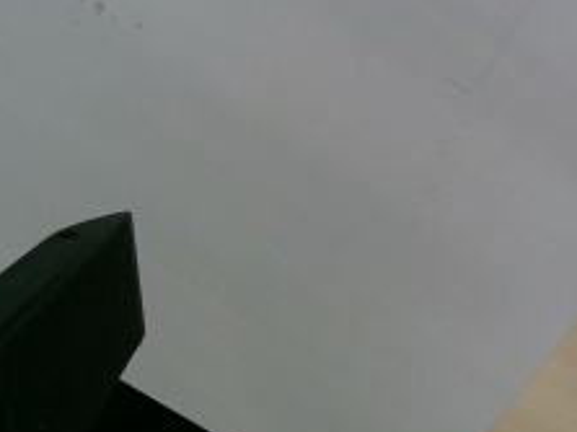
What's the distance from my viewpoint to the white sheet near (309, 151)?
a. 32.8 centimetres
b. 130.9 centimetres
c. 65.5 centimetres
a

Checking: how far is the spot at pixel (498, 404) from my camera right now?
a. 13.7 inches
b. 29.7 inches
a

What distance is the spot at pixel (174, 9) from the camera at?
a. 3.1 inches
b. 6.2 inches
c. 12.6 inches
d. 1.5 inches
c

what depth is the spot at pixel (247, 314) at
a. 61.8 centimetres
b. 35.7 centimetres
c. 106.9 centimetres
b

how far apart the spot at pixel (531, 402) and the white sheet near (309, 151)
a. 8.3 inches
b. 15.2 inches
a

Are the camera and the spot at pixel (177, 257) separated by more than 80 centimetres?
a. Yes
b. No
b

